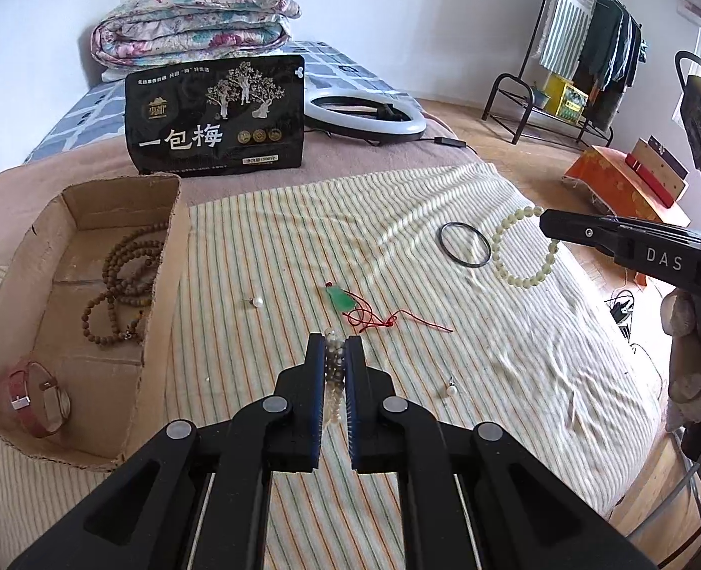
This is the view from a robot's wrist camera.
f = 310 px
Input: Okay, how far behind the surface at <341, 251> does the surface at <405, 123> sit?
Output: approximately 15.7 cm
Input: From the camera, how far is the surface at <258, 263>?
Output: approximately 28.1 cm
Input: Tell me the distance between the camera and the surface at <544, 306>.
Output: approximately 31.6 cm
